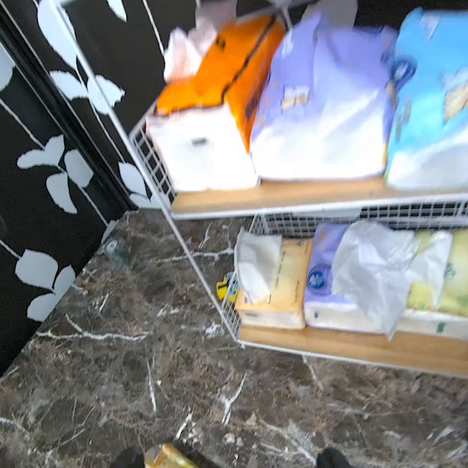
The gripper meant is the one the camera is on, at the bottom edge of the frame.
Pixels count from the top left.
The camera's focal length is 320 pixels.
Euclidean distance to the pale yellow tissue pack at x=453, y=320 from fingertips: 35.8 cm
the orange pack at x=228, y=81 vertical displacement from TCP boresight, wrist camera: Up by 10.5 cm
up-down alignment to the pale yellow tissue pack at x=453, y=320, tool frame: Down by 10.8 cm
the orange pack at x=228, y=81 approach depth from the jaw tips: 22.4 cm
